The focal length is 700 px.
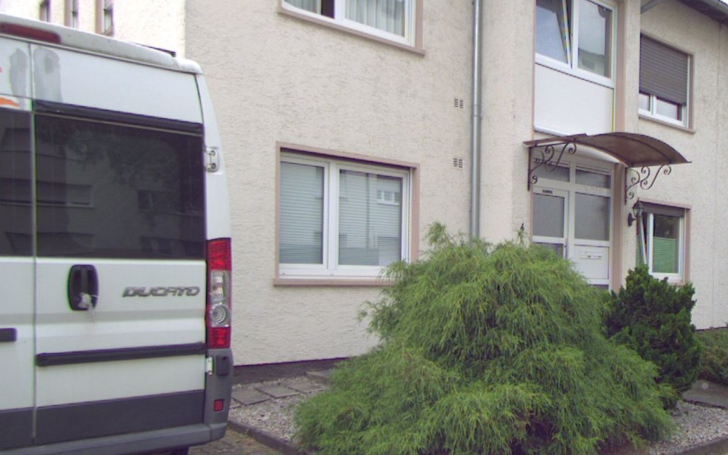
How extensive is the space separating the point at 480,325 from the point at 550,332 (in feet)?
1.68

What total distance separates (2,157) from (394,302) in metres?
2.66

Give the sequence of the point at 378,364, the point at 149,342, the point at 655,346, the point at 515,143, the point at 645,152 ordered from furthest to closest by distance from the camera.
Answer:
the point at 645,152
the point at 515,143
the point at 655,346
the point at 378,364
the point at 149,342

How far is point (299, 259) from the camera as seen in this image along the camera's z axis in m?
7.92

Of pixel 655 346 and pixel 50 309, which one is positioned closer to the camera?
pixel 50 309

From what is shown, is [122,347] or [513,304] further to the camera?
[513,304]

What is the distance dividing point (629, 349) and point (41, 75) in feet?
13.3

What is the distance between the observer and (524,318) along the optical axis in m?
4.37

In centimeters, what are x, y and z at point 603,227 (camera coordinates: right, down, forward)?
(366, -1, 1033)

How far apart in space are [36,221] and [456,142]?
20.5ft

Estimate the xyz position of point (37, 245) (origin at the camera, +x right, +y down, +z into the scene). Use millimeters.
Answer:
(-1530, 89, 3516)

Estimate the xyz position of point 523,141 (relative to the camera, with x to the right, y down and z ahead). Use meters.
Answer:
(2.03, -1.05, 8.76)

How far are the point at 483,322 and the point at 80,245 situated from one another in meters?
2.35

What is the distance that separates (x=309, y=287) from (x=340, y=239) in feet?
2.41

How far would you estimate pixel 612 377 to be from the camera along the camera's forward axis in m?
4.64

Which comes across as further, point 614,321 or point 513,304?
point 614,321

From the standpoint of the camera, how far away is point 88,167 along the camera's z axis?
12.1 feet

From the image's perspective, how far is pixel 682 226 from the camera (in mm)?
12560

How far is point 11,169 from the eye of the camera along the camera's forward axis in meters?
3.53

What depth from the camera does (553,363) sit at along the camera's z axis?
4237mm

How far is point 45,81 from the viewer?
12.0 feet

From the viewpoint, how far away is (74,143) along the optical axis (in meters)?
3.69

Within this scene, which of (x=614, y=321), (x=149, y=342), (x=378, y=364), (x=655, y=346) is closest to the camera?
(x=149, y=342)
